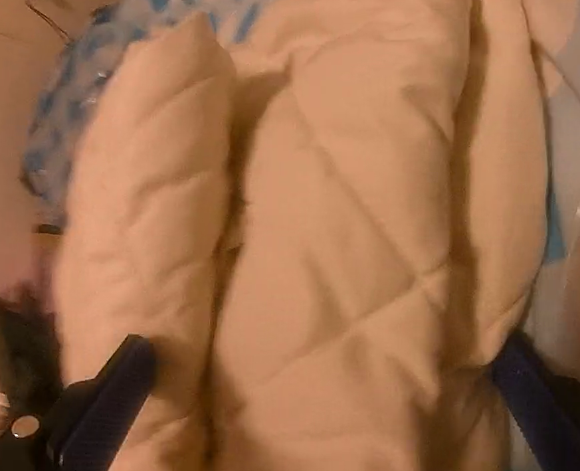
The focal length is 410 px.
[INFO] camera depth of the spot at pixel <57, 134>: 88 cm
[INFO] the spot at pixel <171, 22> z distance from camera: 69 cm
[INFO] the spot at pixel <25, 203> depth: 109 cm
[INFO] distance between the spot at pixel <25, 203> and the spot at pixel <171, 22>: 78 cm
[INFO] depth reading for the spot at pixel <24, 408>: 28 cm
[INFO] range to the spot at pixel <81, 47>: 81 cm
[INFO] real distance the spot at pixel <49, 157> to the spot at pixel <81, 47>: 29 cm
